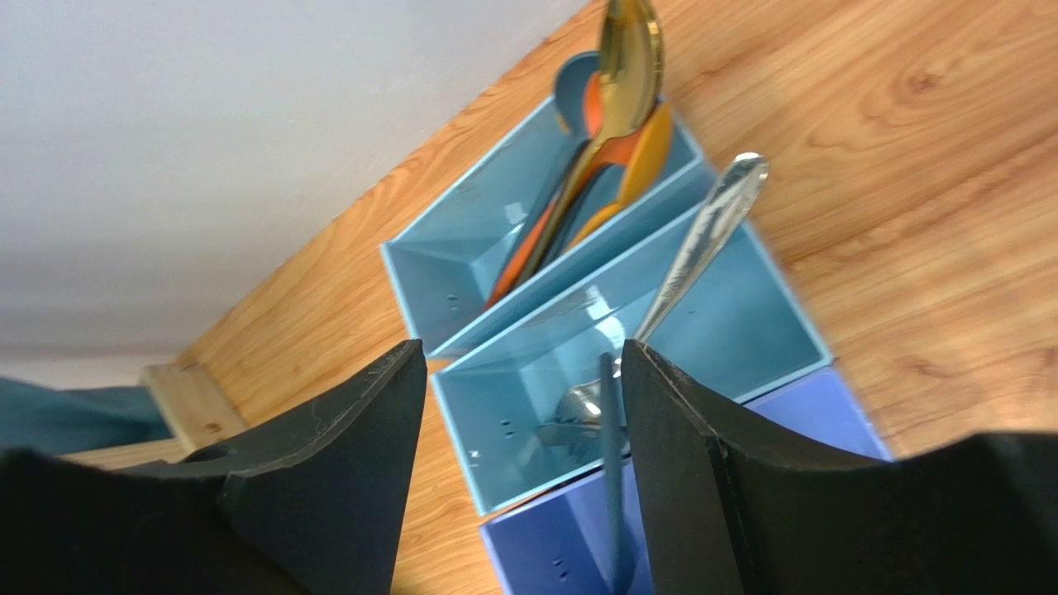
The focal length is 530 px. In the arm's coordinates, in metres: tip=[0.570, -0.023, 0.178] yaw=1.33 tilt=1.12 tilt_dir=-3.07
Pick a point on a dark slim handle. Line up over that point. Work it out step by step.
Dark slim handle: at (612, 471)
Going straight down, the gripper lands at: (685, 365)
Offset right in the image: about -0.015 m
Offset up in the image: about -0.046 m
Image right, in the arm's axes = (cos(yaw), sin(yaw)) = (cos(1.33), sin(1.33)) = (0.238, 0.971)
Image up, in the arm's axes = (-sin(yaw), cos(yaw)) = (-0.971, 0.238)
Move = offset right * image right + offset up * image up = -0.015 * (0.238, 0.971) + (-0.046) * (-0.971, 0.238) = (0.041, -0.026) m
Target = tip + move = (0.570, -0.023) + (0.041, -0.026) = (0.611, -0.049) m
Length of the move = sqrt(0.041^2 + (-0.026)^2) = 0.049 m
Lined up to begin with (within 0.02 m)? 0.049 >= 0.02, so no
